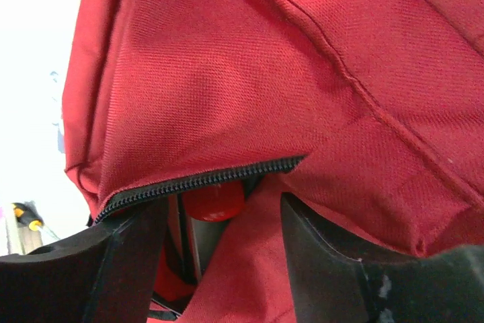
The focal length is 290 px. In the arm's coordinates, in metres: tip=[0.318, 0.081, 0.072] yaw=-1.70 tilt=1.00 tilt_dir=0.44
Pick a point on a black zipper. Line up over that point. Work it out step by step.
Black zipper: pixel (133, 196)
Where the gripper would land: (230, 195)
Gap right in the picture ≈ 0.002 m
Gap up in the picture ≈ 0.008 m
Picture right, in the arm's axes = (cos(yaw), sin(yaw)) = (cos(-1.70), sin(-1.70)) = (-0.129, -0.992)
Picture up, in the arm's axes = (-sin(yaw), cos(yaw)) = (0.992, -0.129)
Move = gap right * picture right + gap up * picture up = 0.002 * (-0.129, -0.992) + 0.008 * (0.992, -0.129) = (0.008, -0.003) m
Target = tip + move = (0.318, 0.081) + (0.008, -0.003) = (0.326, 0.078) m
Distance to move = sqrt(0.008^2 + (-0.003)^2) = 0.009 m
Lined up already (within 0.02 m)? 0.009 < 0.02, so yes
